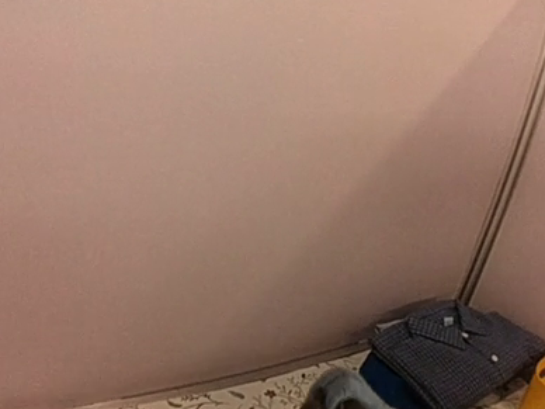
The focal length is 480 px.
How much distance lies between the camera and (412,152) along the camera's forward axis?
0.775m

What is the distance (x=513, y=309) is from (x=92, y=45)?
3.208 feet

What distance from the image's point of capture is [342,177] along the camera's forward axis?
0.726 metres

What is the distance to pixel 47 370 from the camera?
628 millimetres

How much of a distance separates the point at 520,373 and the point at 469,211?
0.352m

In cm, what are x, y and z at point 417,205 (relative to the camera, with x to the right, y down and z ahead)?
(26.3, 0.4, 84.1)

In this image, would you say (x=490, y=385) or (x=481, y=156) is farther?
(x=481, y=156)

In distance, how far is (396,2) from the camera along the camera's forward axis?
0.622m

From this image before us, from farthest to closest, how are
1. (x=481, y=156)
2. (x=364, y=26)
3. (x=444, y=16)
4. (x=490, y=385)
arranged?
(x=481, y=156) → (x=490, y=385) → (x=444, y=16) → (x=364, y=26)

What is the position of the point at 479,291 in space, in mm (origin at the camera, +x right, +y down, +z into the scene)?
(487, 213, 1051)

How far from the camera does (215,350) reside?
0.767 metres

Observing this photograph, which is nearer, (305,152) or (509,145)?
(305,152)

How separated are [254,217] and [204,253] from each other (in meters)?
0.089

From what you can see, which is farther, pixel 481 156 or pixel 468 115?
pixel 481 156

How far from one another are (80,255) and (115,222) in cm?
6.3

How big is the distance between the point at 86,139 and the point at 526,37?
782mm

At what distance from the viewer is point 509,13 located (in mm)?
734

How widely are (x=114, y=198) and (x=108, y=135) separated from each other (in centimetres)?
8.2

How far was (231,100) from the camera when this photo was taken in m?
0.583

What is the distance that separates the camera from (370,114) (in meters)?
0.695

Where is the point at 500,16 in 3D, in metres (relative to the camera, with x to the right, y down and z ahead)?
(0.397, -0.330, 0.727)

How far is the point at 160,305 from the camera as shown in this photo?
67.3cm

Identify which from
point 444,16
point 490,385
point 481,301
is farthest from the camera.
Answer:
point 481,301
